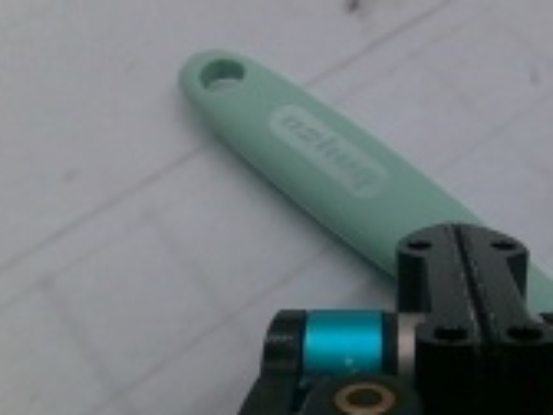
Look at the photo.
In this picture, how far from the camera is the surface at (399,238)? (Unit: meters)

0.100

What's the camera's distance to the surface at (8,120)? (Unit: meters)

0.144

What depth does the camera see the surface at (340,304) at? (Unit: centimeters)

11.1

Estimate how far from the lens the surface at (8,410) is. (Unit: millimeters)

112

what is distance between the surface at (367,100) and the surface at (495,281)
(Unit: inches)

2.5

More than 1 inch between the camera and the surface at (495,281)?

Yep.

